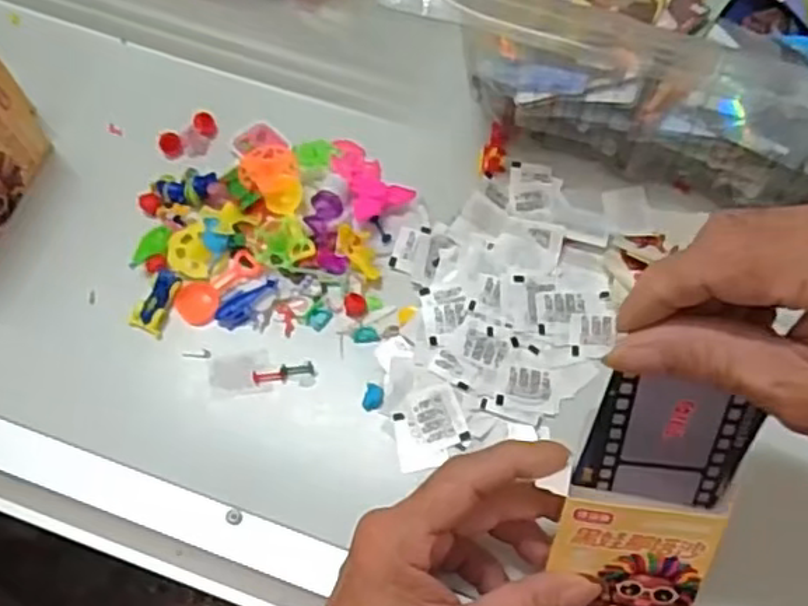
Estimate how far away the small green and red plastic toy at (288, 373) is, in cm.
41.5
